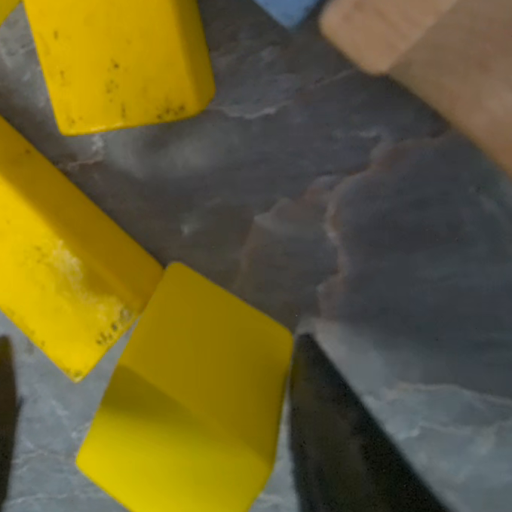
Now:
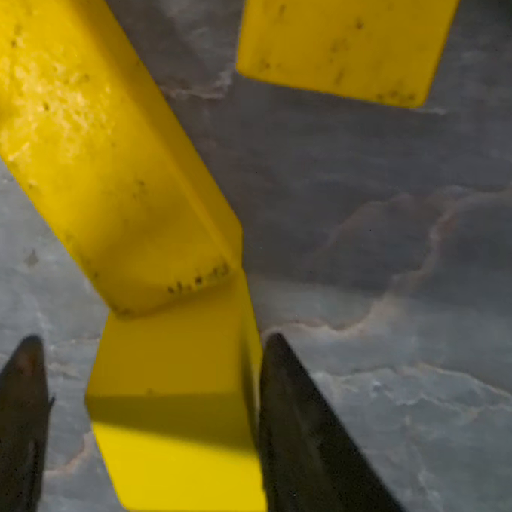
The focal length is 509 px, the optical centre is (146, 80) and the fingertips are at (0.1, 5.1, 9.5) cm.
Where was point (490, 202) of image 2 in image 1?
[363, 183]
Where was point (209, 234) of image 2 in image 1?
[104, 281]
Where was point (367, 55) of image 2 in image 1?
[133, 86]
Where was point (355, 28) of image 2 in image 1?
[114, 68]
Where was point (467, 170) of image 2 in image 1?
[324, 157]
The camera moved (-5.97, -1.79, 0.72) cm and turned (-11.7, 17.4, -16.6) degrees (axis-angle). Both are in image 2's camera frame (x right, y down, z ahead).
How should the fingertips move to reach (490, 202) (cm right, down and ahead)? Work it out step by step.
Match in image 1: (363, 183)
Lens distortion: small
Without the rotation = (363, 183) rotated by (11.7, -17.4, 16.6) degrees = (175, 106)
Shift in x = 175 − 490 = -315 px
Pixels from centre = 175 − 146 = 29 px
Depth = (focal length × move right − pixels from centre × move ahead) / shift = (509 × (-5.97) − 29 × 0.72) / (-315) = (-3038.73 − 20.88) / (-315) = -3059.61 / (-315) = 9.7 cm
Right of the camera = (x − centre x) × depth / focal length = (490 − 146) × 9.7 / 509 = 6.6 cm
Down from the camera = (y − centre y) × depth / focal length = (202 − 80) × 9.7 / 509 = 2.3 cm
Offset = (right, down, depth) − fingertips = (6.6, 2.3, 9.7) − (0.1, 5.1, 9.5) = (6.5, -2.8, 0.2) cm
Between the fingers? no
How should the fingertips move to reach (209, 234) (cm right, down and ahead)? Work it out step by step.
Match in image 1: (104, 281)
Lens distortion: small
Without the rotation = (104, 281) rotated by (11.7, -17.4, 16.6) degrees = (-97, 138)
Shift in x = -97 − 209 = -306 px
Pixels from centre = -97 − 146 = -243 px
Depth = (focal length × move right − pixels from centre × move ahead) / shift = (509 × (-5.97) − (-243) × 0.72) / (-306) = (-3038.73 − (-174.96)) / (-306) = -2863.77 / (-306) = 9.4 cm
Right of the camera ≈ 1.1 cm
Down from the camera ≈ 2.6 cm
Offset = (right, down, depth) − fingertips = (1.1, 2.6, 9.4) − (0.1, 5.1, 9.5) = (1.0, -2.5, -0.1) cm
Between the fingers? no
